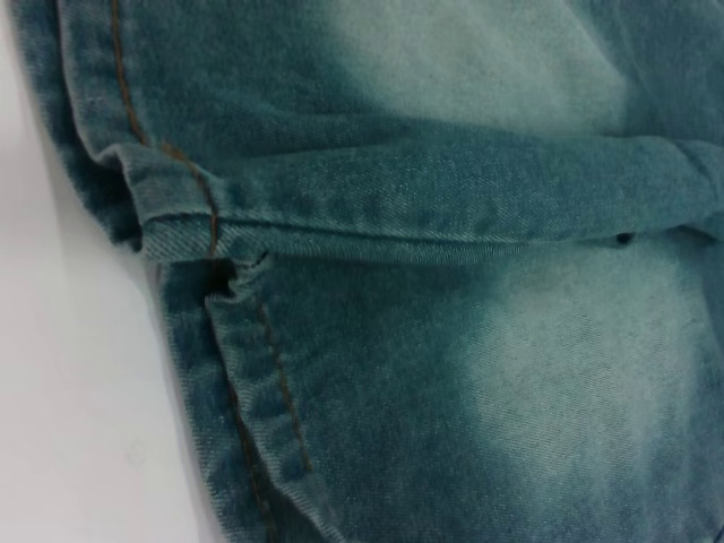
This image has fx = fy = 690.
Query: distance camera pixel x=342, y=82
Result: roughly 21.1 centimeters
Query: Between pixel x=483, y=164 and pixel x=18, y=37, which is at greater depth?
Result: pixel x=483, y=164
Query: depth of pixel x=491, y=89
Result: roughly 25.8 centimeters
Query: What distance separates pixel x=669, y=166 from the camera?
Result: roughly 27.4 centimeters
